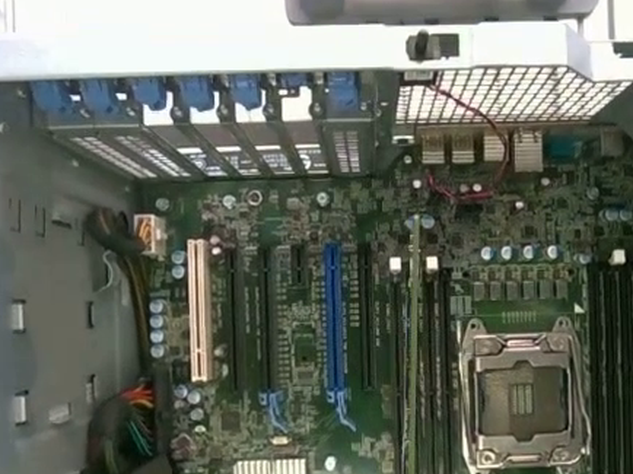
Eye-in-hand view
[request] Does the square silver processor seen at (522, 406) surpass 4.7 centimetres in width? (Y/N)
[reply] Y
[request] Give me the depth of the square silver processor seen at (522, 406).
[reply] Close to 36.1 centimetres.
